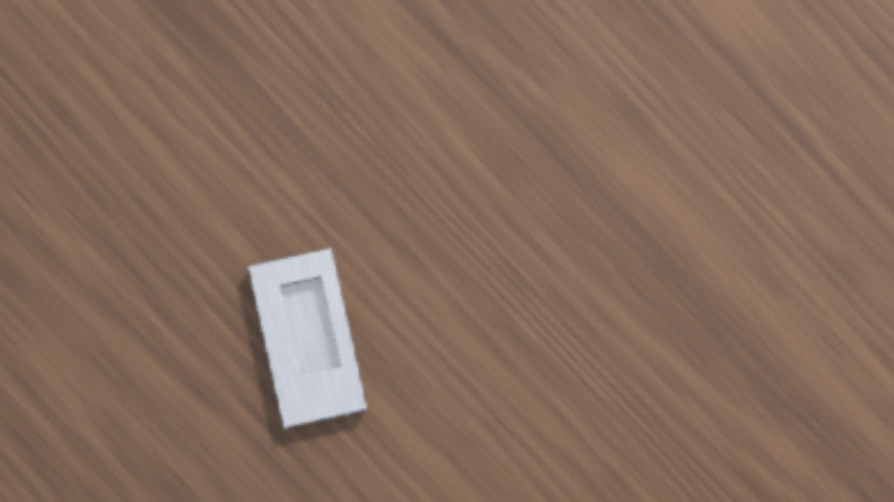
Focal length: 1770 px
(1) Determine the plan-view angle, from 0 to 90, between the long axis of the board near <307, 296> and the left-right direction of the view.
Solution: around 77°
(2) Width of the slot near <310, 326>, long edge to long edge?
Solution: around 20 mm
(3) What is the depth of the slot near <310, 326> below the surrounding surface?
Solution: around 10 mm
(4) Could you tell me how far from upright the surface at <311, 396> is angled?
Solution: around 90°
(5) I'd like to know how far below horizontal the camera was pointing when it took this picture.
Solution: around 82°
